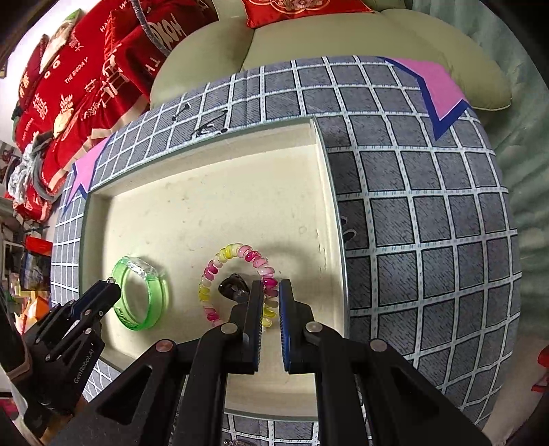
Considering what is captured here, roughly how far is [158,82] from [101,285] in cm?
48.6

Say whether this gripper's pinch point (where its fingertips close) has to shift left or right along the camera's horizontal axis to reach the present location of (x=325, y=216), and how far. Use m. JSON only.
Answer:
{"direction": "right", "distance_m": 0.040}

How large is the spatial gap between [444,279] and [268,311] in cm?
13.8

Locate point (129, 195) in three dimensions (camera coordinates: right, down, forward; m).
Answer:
(-0.168, -0.048, 0.212)

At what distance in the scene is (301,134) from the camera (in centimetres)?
14.9

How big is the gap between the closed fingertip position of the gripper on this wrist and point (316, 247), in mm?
46

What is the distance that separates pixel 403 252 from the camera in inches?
5.18

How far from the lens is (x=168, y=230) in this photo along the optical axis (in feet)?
0.601

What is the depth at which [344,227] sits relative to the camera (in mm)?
146

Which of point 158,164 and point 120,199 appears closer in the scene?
point 158,164

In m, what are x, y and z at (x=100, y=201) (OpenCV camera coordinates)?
(-0.228, -0.045, 0.216)

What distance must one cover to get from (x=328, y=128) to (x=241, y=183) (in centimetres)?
9.1

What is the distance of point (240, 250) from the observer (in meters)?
0.133

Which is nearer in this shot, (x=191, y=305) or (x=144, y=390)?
(x=144, y=390)

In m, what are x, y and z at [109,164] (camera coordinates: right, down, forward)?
(-0.253, -0.110, 0.250)

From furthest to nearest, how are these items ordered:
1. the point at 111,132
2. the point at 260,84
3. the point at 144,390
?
the point at 111,132 > the point at 260,84 > the point at 144,390

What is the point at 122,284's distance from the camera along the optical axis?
18.8cm

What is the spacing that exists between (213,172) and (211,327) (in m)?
0.133

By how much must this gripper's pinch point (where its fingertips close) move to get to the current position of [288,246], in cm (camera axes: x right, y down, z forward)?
(1.3, -2.8, 2.3)

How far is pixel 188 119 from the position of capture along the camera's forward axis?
21.2 centimetres

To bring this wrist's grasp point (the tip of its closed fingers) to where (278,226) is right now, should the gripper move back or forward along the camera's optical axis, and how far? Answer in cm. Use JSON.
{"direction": "forward", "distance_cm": 2.8}

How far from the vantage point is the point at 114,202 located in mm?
220

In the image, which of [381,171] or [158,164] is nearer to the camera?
[381,171]

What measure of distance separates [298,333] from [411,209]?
13.0 centimetres

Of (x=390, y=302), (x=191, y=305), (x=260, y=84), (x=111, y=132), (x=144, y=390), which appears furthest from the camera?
(x=111, y=132)

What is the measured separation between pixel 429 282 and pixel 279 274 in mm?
116

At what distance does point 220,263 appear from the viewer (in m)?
0.142
